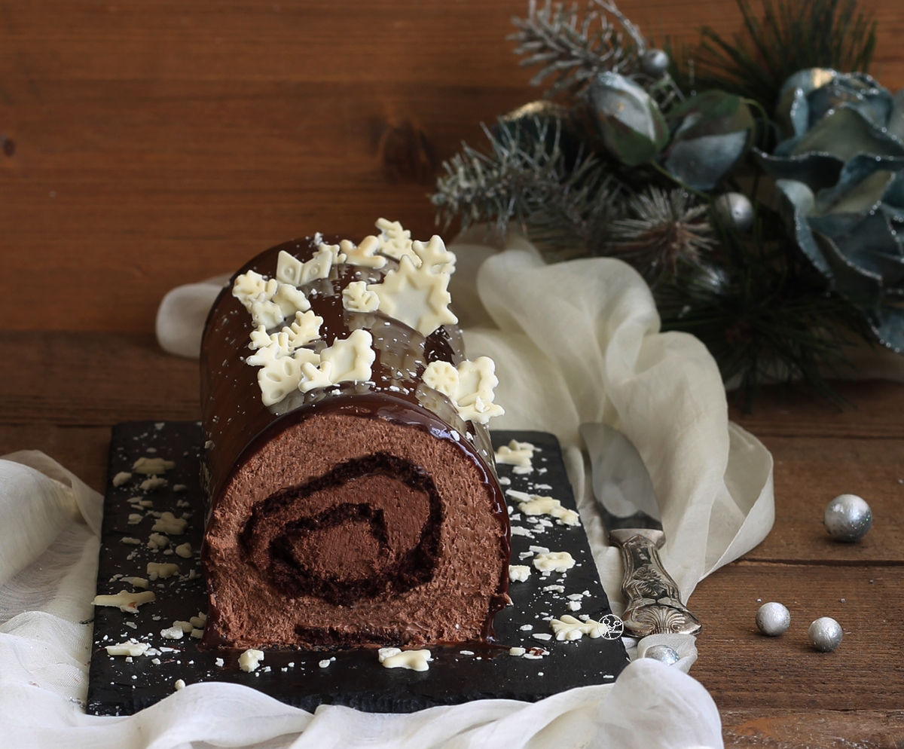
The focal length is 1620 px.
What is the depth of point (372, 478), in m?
0.48
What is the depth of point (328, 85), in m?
0.73
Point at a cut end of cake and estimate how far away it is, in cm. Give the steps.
Location: (356, 539)
Endpoints: (204, 553), (505, 526)
Size in pixels = √((505 - 204)² + (553 - 526)²) = 302 px
Real size ≈ 9.0 cm
Depth = focal length · real size / size in pixels = 1620 · 9.0 / 302 = 48.3 cm
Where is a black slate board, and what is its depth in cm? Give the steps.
Location: (348, 664)
Endpoints: (99, 585), (623, 646)
Size in pixels = √((623 - 99)² + (646 - 585)²) = 528 px
Real size ≈ 15.7 cm
Depth = focal length · real size / size in pixels = 1620 · 15.7 / 528 = 48.2 cm
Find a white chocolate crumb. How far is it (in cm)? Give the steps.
Location: (125, 600)
Endpoints: (91, 603), (155, 599)
Size in pixels = √((155 - 91)² + (603 - 599)²) = 64 px
Real size ≈ 2.0 cm
Depth = focal length · real size / size in pixels = 1620 · 2.0 / 64 = 50.6 cm
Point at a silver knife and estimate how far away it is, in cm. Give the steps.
Location: (634, 533)
Endpoints: (600, 423), (664, 633)
Size in pixels = √((664 - 600)² + (633 - 423)²) = 220 px
Real size ≈ 7.5 cm
Depth = focal length · real size / size in pixels = 1620 · 7.5 / 220 = 55.2 cm
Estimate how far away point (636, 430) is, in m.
0.61
